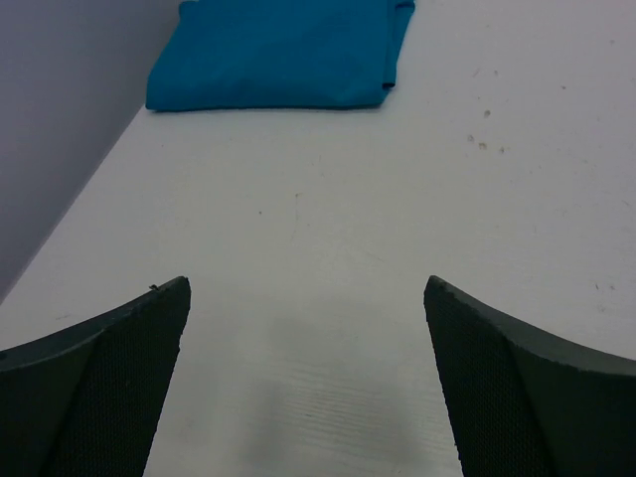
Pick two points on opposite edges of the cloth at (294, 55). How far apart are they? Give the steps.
Physical size ~ 22.3 cm
Endpoints: (160, 55), (397, 55)
Apparent size = 397 - 160 = 237 px
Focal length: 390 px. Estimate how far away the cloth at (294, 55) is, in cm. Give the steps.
Distance from the camera = focal length * physical size / apparent size = 390 * 22.3 / 237 = 36.7 cm
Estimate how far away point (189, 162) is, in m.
0.317
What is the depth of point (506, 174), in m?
0.271
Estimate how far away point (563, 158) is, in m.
0.273
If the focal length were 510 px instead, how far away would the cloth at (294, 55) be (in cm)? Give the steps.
Distance from the camera = focal length * physical size / apparent size = 510 * 22.3 / 237 = 48.0 cm
